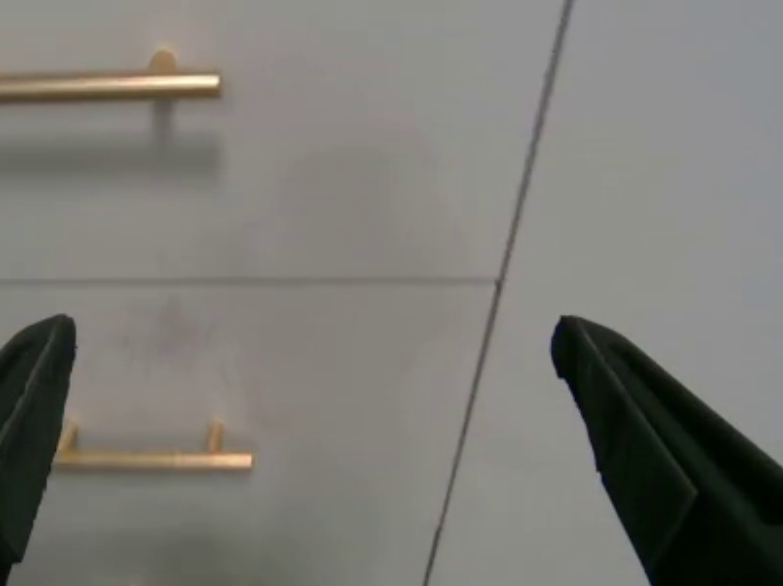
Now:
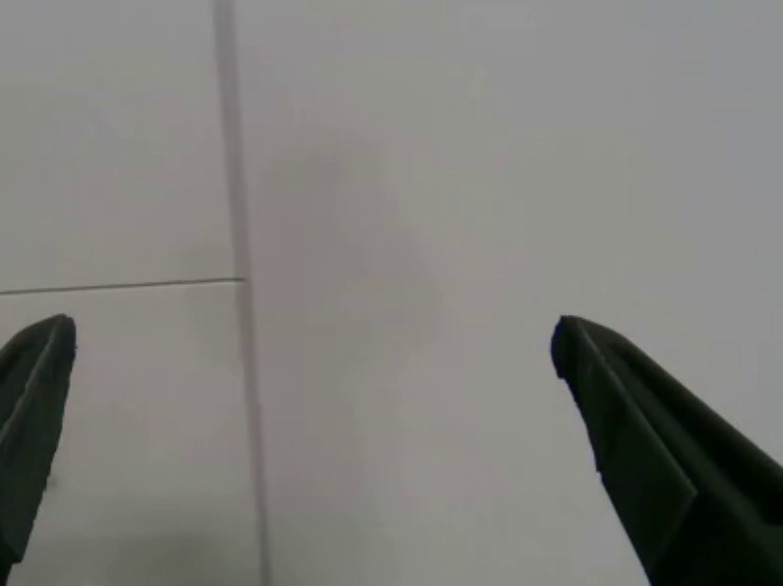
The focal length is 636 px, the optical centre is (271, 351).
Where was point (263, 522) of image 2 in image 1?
[436, 529]
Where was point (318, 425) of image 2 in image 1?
[526, 431]
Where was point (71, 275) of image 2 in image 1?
[329, 267]
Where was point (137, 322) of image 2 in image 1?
[379, 318]
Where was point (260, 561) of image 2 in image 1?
[418, 568]
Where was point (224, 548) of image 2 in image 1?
[388, 553]
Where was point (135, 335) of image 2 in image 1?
[373, 332]
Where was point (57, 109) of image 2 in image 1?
[371, 95]
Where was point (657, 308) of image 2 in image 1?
out of view
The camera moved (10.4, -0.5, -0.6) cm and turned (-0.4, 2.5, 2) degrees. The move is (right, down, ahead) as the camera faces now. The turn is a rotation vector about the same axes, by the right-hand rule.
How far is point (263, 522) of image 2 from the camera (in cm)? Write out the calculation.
In image 1: (436, 529)
Lens distortion: small
Corrected for the turn = (436, 529) rotated by (0.4, -2.5, -2) degrees = (412, 517)
Disparity in x = 412 - 263 = 149 px
Pixels from centre = 412 - 271 = 141 px
Depth = (focal length * move right - pixels from centre * move ahead) / disparity = (636 * 10.4 - 141 * (-0.6)) / 149 = (6614.4 - (-84.6)) / 149 = 6699 / 149 = 45.0 cm
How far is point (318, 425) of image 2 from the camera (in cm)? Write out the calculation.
In image 1: (526, 431)
Lens distortion: small
Corrected for the turn = (526, 431) rotated by (0.4, -2.5, -2) degrees = (497, 417)
Disparity in x = 497 - 318 = 179 px
Pixels from centre = 497 - 271 = 226 px
Depth = (focal length * move right - pixels from centre * move ahead) / disparity = (636 * 10.4 - 226 * (-0.6)) / 179 = (6614.4 - (-135.6)) / 179 = 6750 / 179 = 37.7 cm
